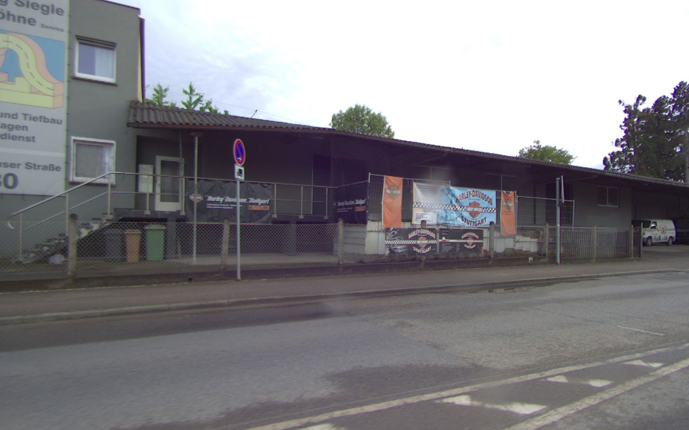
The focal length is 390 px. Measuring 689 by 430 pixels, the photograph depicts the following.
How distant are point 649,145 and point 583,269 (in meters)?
62.5

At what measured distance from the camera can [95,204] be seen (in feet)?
41.5

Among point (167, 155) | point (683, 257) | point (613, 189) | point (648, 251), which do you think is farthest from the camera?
point (613, 189)

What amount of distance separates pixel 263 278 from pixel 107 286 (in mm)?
3240

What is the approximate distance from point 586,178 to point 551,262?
11608mm

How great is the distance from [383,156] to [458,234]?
615 centimetres

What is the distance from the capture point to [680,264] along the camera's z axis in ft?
52.6

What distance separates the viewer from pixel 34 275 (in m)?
8.59

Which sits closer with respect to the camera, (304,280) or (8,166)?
(304,280)

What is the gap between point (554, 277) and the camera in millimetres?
11728

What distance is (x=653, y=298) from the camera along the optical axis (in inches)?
321

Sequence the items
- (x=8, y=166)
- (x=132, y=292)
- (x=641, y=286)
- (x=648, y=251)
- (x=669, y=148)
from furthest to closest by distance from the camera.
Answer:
1. (x=669, y=148)
2. (x=648, y=251)
3. (x=8, y=166)
4. (x=641, y=286)
5. (x=132, y=292)

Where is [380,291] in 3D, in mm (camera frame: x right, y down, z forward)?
(844, 1696, 8891)

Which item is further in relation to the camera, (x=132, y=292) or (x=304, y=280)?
(x=304, y=280)

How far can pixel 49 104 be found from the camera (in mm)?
12166

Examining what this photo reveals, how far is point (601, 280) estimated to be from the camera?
35.5 feet

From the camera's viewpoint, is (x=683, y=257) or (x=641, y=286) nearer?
(x=641, y=286)

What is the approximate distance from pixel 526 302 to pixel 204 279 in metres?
7.04

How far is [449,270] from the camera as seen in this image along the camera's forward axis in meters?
11.7

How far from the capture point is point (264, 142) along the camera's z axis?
50.0 feet

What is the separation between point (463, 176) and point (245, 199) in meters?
11.9

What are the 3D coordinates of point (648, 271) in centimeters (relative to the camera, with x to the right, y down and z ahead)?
(1069, 191, 1346)

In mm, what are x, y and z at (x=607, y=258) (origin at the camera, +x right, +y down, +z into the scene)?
(11542, 1838, 16788)
